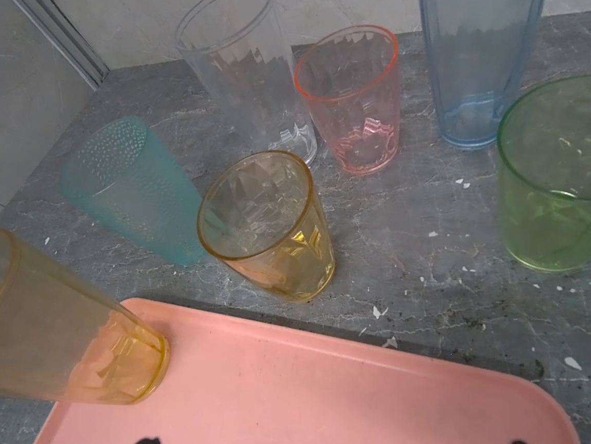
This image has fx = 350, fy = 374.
The front-to-back separation from the spot at pixel (498, 328) back to the spot at pixel (355, 203) is 4.1 inches.
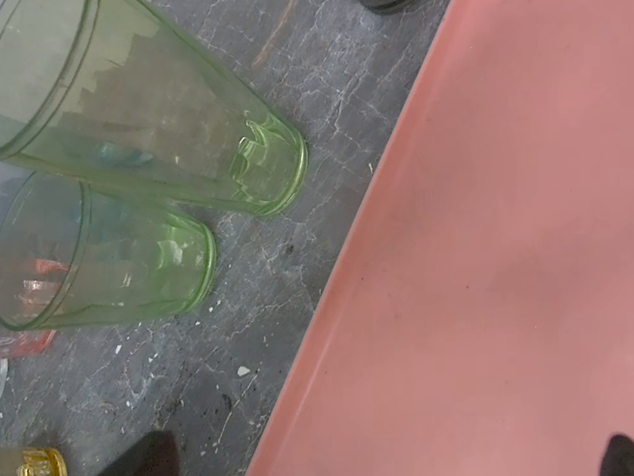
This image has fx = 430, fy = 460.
The front-to-back separation from the spot at pixel (378, 42) back to the spot at pixel (173, 332) is 2.3 inches.
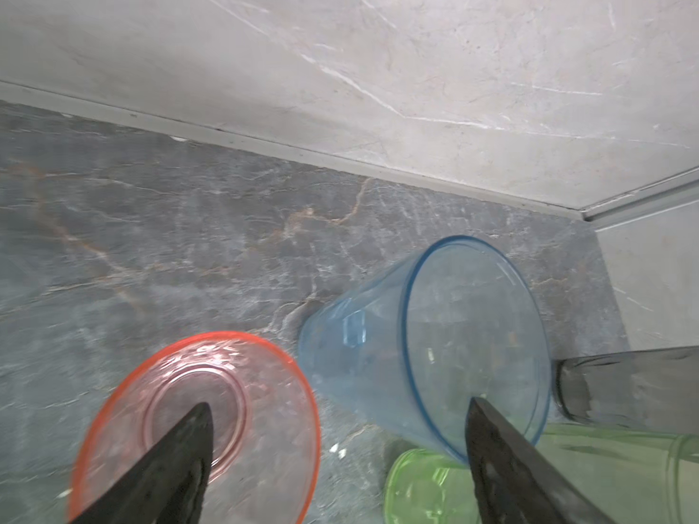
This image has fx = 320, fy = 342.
The front-to-back separation from the spot at pixel (315, 206) back to the spot at pixel (601, 321) is 7.1 inches.
